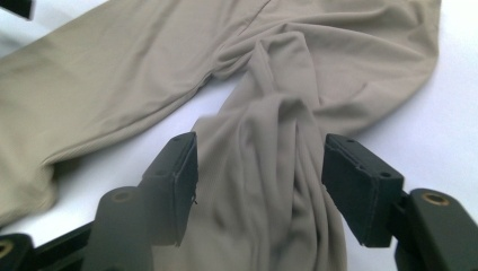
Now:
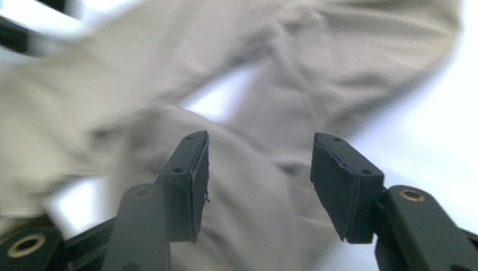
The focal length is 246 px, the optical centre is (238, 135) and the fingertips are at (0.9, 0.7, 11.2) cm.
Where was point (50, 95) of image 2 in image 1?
out of view
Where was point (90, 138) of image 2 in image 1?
[39, 167]
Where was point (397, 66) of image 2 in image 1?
[384, 87]
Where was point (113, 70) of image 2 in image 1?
[70, 80]
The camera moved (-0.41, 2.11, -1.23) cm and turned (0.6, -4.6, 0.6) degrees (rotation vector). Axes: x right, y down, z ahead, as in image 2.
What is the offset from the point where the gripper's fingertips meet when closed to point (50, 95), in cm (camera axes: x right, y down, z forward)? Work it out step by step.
Match in image 1: out of view, so can't triangulate
Estimated depth ≈ 22.2 cm
Right of the camera ≈ -17.2 cm
Down from the camera ≈ -3.6 cm
From the fingertips = (right, down, depth) − fingertips = (-17.2, -3.6, 22.2) − (0.9, 0.7, 11.2) = (-18.1, -4.3, 11.0) cm
Between the fingers? no
